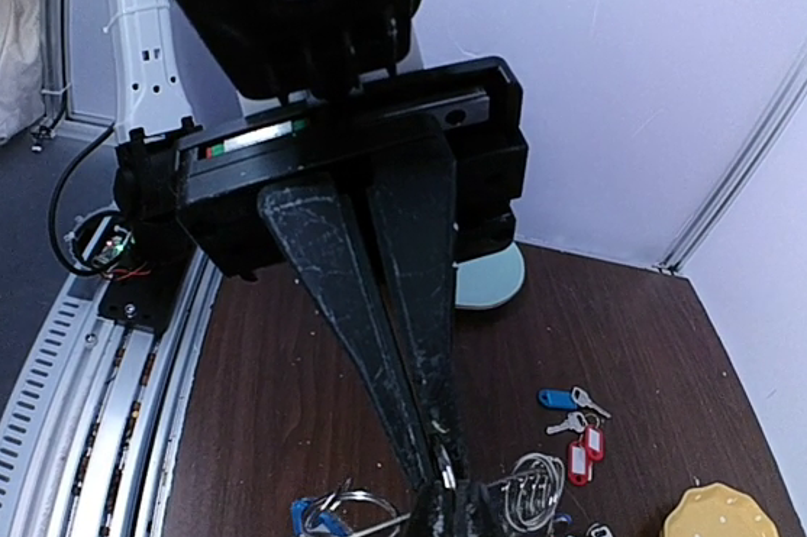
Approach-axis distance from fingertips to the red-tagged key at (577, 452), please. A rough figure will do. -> About 26 cm, forward only.
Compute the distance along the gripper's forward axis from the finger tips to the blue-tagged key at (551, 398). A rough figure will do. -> I'd say 32 cm.
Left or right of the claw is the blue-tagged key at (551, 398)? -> Right, as far as I can tell.
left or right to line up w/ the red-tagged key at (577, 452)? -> For the red-tagged key at (577, 452), it's right.
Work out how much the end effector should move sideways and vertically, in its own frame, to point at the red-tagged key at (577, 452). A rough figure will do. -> To center the red-tagged key at (577, 452) on the tool axis, the gripper moves 13 cm right and 28 cm down.
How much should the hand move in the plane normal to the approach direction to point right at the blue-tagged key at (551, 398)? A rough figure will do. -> The gripper should go 11 cm right and 26 cm down.
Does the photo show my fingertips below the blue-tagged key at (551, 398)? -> Yes.
